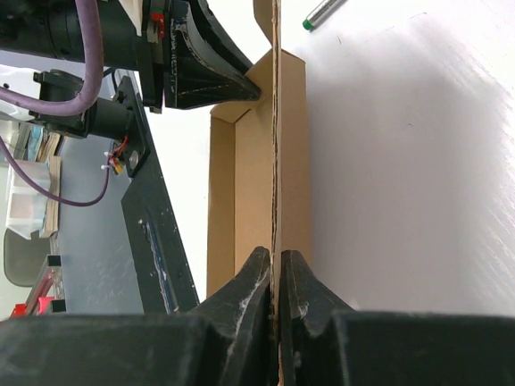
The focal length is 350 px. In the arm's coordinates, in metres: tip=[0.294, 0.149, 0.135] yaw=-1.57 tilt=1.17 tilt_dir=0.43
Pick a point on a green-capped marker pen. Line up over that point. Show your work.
Green-capped marker pen: pixel (312, 20)
Spot straight below the gripper: (408, 256)
Offset right in the image ≈ -0.078 m
Offset up in the image ≈ 0.211 m
Image right, in the arm's axes = (cos(yaw), sin(yaw)) = (cos(-1.57), sin(-1.57)) = (0.001, -1.000)
Image up, in the arm's axes = (-sin(yaw), cos(yaw)) = (1.000, 0.001)
Move = offset right × image right + offset up × image up = -0.078 × (0.001, -1.000) + 0.211 × (1.000, 0.001) = (0.211, 0.078) m
New position = tip + move = (0.294, 0.149) + (0.211, 0.078) = (0.505, 0.227) m
Length of the move = √(0.211² + 0.078²) = 0.225 m
Lined up before moving (within 0.02 m)? 0.225 ≥ 0.02, so no
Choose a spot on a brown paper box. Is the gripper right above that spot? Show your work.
Brown paper box: pixel (261, 203)
Spot straight below the gripper: (408, 256)
Offset right in the image ≈ -0.138 m
Offset up in the image ≈ 0.049 m
Image right, in the arm's axes = (cos(yaw), sin(yaw)) = (cos(-1.57), sin(-1.57)) = (0.001, -1.000)
Image up, in the arm's axes = (-sin(yaw), cos(yaw)) = (1.000, 0.001)
Move = offset right × image right + offset up × image up = -0.138 × (0.001, -1.000) + 0.049 × (1.000, 0.001) = (0.049, 0.138) m
New position = tip + move = (0.294, 0.149) + (0.049, 0.138) = (0.343, 0.287) m
Length of the move = √(0.049² + 0.138²) = 0.146 m
Lined up (within 0.02 m)? 0.146 ≥ 0.02, so no
